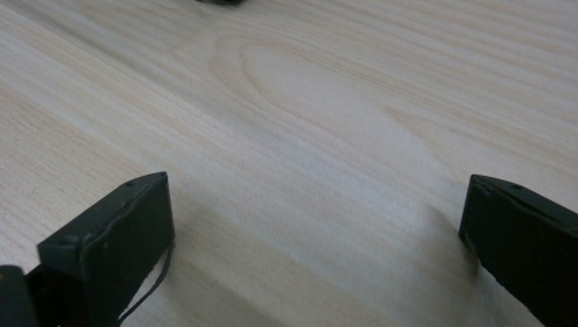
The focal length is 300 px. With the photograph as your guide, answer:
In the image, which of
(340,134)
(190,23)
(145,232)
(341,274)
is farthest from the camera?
(190,23)

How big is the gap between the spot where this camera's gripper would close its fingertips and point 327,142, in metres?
0.016

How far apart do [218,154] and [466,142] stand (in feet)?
0.311

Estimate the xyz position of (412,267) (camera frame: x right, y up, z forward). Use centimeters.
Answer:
(3.9, -3.3, 9.2)

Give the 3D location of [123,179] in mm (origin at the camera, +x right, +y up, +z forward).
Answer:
(-60, -6, 107)

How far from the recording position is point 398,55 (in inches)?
5.27

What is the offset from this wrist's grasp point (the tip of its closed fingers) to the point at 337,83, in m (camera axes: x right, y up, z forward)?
(0.012, 0.040, 0.014)

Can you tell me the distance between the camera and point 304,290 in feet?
0.294

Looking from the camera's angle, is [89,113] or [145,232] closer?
[145,232]

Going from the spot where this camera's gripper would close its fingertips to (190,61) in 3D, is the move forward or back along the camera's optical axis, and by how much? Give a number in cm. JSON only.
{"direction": "forward", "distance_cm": 2.0}

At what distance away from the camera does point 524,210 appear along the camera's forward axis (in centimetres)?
6.3

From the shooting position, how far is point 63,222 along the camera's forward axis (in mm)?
99

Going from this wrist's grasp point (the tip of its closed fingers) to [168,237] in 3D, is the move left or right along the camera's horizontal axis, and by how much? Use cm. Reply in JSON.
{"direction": "left", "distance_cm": 4.2}

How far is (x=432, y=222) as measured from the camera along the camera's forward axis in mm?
99

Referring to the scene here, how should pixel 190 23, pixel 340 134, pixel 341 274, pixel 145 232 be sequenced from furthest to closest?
pixel 190 23 → pixel 340 134 → pixel 341 274 → pixel 145 232

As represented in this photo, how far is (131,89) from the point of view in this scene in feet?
0.412

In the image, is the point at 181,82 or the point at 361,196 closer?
the point at 361,196

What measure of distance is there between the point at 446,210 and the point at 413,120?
0.037 meters

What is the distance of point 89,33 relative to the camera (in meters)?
0.142

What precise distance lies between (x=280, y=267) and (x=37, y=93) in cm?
12.5

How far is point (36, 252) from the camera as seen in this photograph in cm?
9.5

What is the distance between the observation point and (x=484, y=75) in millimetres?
128

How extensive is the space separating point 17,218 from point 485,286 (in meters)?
0.154

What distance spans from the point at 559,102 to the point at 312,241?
0.118 m

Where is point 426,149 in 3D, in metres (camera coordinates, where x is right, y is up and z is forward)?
(0.052, 0.005, 0.112)

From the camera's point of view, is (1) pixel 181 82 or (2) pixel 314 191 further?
(1) pixel 181 82

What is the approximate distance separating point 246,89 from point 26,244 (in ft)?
0.307
